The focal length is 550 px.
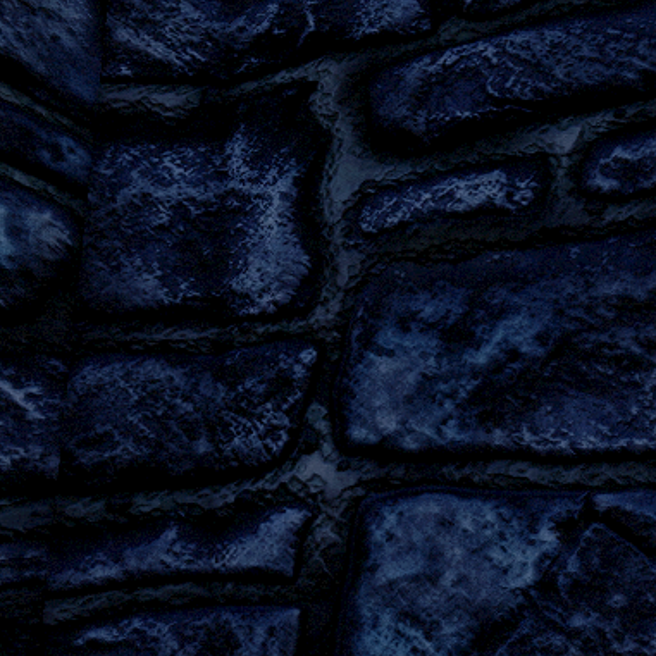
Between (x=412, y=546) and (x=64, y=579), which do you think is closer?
(x=412, y=546)

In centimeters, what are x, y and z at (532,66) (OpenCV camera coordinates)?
(46, -57, 123)

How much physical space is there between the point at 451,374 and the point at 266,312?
443 millimetres

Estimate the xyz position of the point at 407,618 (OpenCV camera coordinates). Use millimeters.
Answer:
(144, 525, 934)

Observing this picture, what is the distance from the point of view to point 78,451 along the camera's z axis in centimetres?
117

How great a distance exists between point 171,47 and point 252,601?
54.5 inches

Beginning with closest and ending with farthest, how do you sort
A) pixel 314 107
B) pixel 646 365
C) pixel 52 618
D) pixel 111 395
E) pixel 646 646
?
pixel 646 646, pixel 646 365, pixel 52 618, pixel 111 395, pixel 314 107

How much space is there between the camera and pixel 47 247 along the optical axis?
1.28 m

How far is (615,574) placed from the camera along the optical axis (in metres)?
0.84

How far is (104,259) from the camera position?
1.34 metres

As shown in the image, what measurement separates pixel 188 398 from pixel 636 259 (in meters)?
0.95

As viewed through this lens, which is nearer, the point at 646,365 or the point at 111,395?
the point at 646,365

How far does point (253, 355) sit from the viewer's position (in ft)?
4.03

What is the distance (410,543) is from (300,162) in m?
0.90

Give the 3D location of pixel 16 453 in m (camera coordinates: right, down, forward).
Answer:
(-0.60, 0.25, 1.11)

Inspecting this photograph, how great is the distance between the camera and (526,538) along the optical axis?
912mm

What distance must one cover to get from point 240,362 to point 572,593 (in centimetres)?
80

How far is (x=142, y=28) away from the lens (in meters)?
1.58

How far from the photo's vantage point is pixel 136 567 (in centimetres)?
109

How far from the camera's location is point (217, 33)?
1.59 meters

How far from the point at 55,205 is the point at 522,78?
3.51ft

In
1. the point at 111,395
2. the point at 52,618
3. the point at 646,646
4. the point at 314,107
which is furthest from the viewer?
the point at 314,107

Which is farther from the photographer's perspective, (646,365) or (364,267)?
(364,267)
